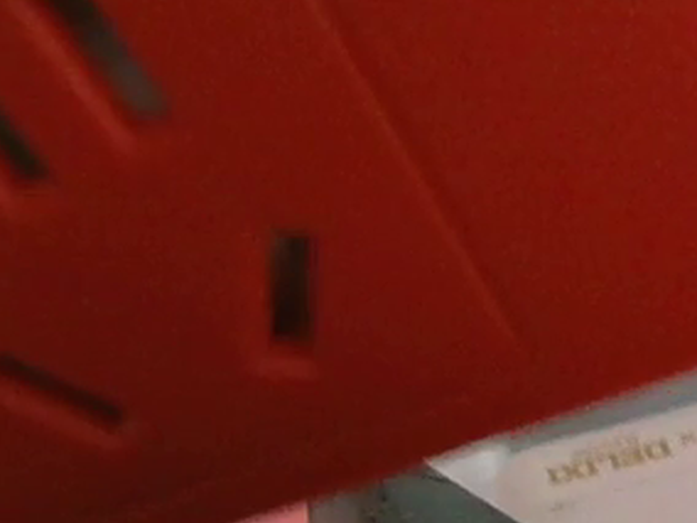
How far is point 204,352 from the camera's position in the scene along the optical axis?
0.165 ft

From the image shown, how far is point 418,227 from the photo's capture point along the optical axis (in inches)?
1.83

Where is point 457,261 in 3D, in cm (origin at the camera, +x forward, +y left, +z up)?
(4.7, -0.5, 0.0)

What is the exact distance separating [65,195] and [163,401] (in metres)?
0.012

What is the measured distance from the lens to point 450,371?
5.1 centimetres

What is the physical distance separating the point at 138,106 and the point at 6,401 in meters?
0.018

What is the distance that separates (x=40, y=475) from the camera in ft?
0.181

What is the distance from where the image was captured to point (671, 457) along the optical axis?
15.6cm

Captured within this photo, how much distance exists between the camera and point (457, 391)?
52 millimetres

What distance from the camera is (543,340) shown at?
5.0 centimetres

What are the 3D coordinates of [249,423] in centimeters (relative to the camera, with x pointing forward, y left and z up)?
(5.3, 0.5, -0.8)

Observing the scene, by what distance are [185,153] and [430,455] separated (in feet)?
0.068

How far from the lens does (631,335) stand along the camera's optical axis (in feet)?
0.163

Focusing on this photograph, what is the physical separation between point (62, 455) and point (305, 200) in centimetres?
2.0

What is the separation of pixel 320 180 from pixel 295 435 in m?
0.015

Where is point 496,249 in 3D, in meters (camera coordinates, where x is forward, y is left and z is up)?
(0.047, -0.006, 0.001)

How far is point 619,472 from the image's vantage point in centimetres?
15.7
